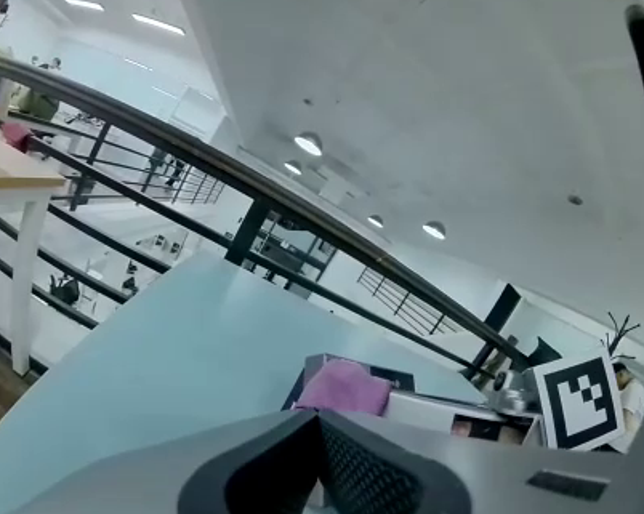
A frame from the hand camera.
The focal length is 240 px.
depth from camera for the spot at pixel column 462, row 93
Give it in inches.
Seen from the camera, the spot at pixel column 462, row 93 lies at a depth of 99.9 in.
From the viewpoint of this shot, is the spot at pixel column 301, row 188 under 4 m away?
no
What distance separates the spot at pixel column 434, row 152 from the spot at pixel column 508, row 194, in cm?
The distance of the spot at pixel column 434, row 152 from the spot at pixel column 508, row 194 is about 135.7 cm.
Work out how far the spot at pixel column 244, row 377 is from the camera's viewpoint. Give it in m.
Along the camera's viewing axis, the spot at pixel column 244, row 377 is 0.271 m out.
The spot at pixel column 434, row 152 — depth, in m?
The depth of the spot at pixel column 434, row 152 is 3.701 m.
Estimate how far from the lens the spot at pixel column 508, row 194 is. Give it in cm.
From where the picture was taken, the spot at pixel column 508, row 194 is about 322.8 cm away.
